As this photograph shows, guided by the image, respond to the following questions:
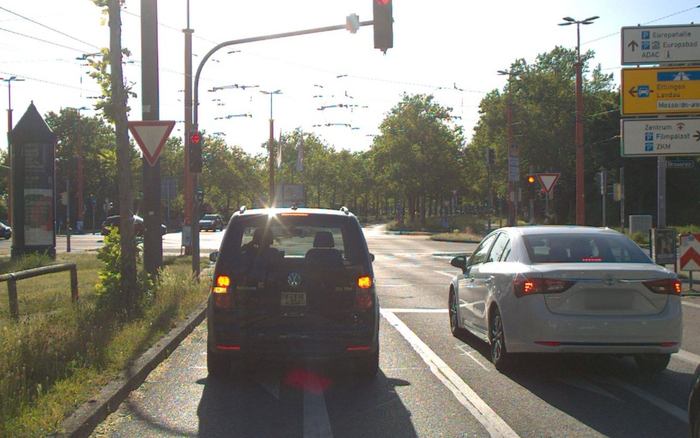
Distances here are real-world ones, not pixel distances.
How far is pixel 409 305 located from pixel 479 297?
5439 mm

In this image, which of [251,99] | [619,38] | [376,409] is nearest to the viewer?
[376,409]

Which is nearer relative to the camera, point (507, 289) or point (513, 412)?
point (513, 412)

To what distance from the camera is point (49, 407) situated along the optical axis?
19.8 feet

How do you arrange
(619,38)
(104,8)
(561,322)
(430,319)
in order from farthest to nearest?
(619,38) > (430,319) > (104,8) > (561,322)

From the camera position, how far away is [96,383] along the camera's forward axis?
711 cm

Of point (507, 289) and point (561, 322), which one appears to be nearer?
point (561, 322)

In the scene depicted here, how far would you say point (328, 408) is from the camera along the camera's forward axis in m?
7.31

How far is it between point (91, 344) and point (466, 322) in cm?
497

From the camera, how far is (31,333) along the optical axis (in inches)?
333

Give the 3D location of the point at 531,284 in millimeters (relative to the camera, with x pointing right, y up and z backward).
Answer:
(1740, -602, -8307)

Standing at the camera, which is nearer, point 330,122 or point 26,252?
point 26,252

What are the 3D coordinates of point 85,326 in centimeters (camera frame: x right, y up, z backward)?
(-307, -119, -976)

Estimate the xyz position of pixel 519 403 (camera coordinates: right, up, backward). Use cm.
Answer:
(144, -150, -736)

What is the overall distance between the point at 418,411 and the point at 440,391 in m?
0.88

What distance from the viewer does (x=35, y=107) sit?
2971 cm

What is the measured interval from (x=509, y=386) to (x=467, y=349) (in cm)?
229

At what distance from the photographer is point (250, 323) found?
7900mm

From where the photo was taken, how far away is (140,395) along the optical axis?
7.32 metres

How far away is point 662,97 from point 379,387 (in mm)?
17423

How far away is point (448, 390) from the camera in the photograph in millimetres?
7895

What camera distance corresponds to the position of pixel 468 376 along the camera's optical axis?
8.51m

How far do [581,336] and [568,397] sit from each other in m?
0.72
